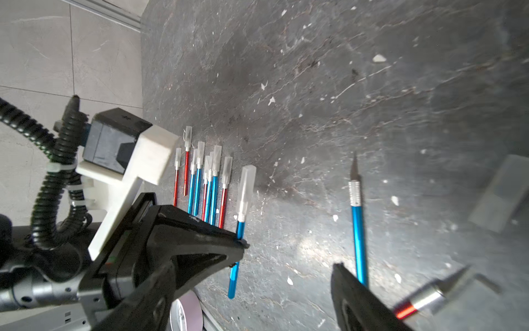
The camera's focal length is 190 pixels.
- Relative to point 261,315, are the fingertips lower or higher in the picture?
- Higher
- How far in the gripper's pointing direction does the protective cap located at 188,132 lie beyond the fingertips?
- About 306 millimetres
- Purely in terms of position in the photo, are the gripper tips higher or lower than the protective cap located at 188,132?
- Lower
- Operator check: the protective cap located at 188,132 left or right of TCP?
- Left
